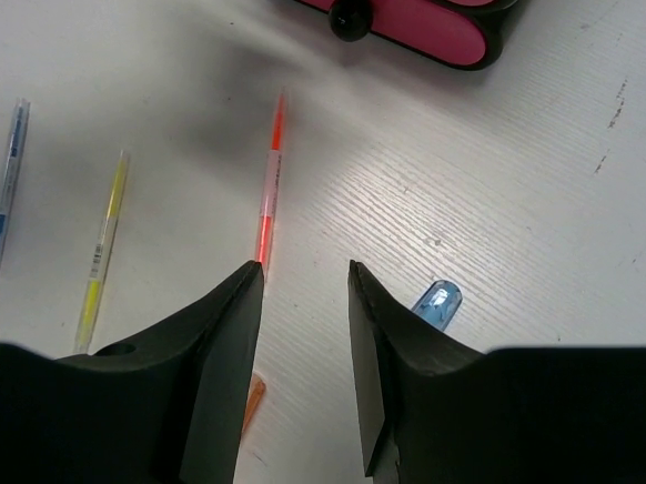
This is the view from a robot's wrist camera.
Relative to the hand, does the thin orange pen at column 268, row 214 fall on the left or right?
left

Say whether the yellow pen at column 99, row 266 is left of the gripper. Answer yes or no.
Yes.

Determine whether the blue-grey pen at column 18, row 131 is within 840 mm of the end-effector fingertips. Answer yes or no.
Yes.

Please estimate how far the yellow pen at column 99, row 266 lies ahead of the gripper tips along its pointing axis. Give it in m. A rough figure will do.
0.09

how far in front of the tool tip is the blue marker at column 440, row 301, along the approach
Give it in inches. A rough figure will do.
2

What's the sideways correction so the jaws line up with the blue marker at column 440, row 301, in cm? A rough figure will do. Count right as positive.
8

